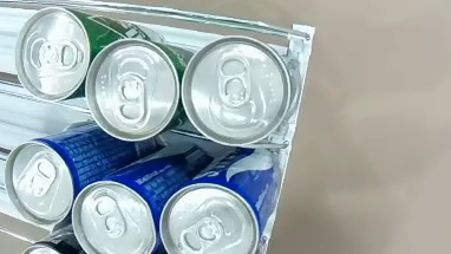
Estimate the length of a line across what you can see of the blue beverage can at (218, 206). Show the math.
Actual size ≈ 4.6 cm
Edge pixels: (179, 190), (264, 226)
Apparent size = sqrt((264 - 179)^2 + (226 - 190)^2) = 92 px
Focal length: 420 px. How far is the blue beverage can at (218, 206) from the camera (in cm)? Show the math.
Distance from the camera = focal length * actual size / apparent size = 420 * 4.6 / 92 = 21.0 cm
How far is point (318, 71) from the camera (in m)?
0.319
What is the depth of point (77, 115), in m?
0.376
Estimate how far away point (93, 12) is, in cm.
35.9
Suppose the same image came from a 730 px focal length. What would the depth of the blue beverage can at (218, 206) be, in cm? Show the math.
Distance from the camera = focal length * actual size / apparent size = 730 * 4.6 / 92 = 36.5 cm
